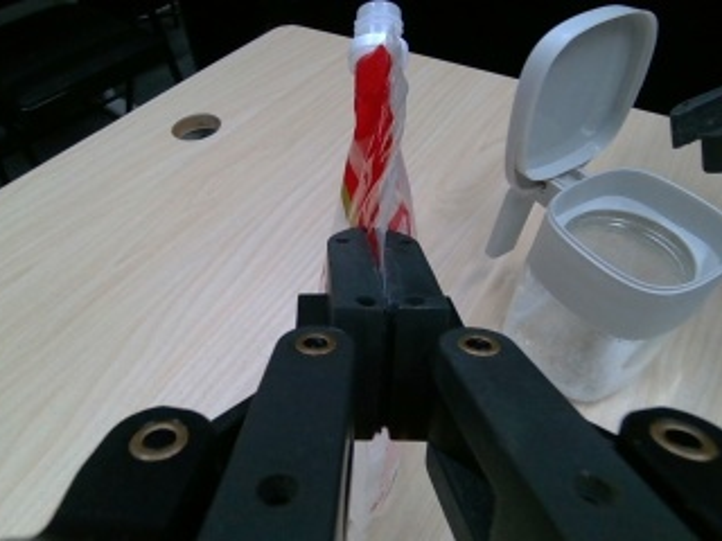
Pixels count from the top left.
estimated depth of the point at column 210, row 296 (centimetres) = 33.6
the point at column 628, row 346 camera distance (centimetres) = 24.4
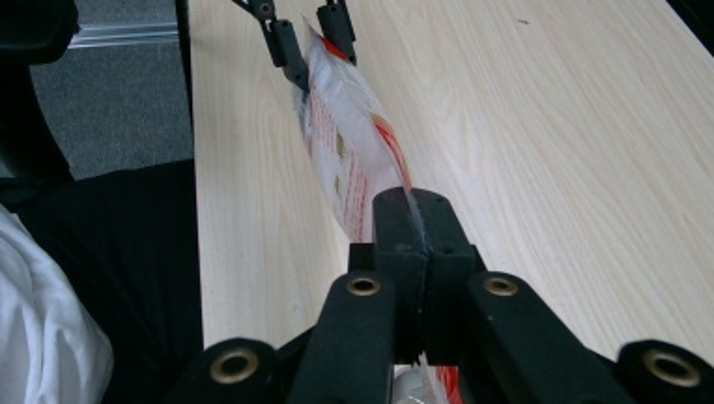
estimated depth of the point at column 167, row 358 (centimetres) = 38.3
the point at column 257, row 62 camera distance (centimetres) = 41.7
